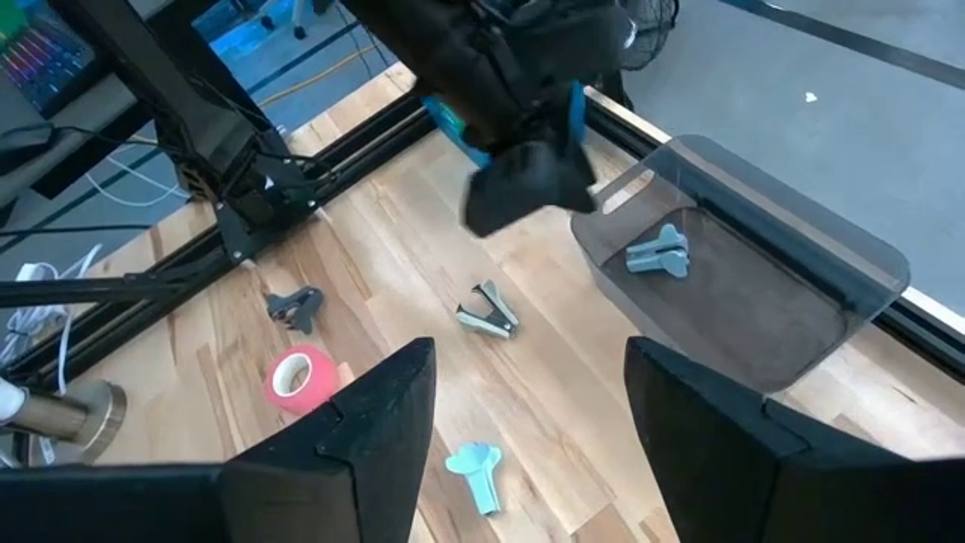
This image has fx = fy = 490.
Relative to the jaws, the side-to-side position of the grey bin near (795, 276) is 0.24 m to the right.
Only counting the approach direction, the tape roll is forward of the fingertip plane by 0.32 m.
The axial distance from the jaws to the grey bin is 0.28 m.
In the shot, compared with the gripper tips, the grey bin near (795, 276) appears higher.
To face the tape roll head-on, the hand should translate 0.20 m to the left and 0.19 m down.
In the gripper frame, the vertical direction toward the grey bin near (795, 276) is down.
